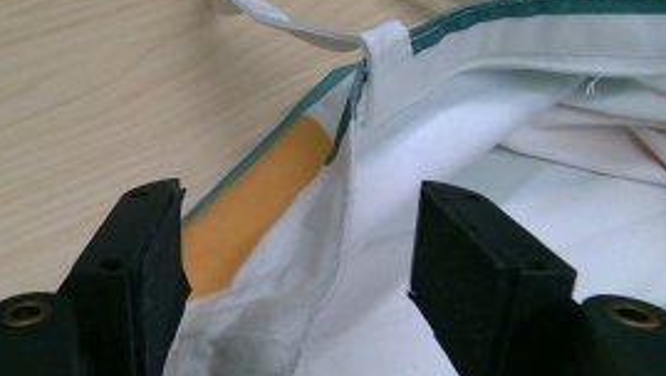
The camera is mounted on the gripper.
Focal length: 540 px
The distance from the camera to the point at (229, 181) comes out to 239 mm.
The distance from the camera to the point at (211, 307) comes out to 137 mm.
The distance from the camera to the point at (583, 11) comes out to 232 mm.
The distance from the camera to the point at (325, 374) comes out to 206 mm.
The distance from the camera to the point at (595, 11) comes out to 234 mm.
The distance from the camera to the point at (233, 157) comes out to 254 mm.
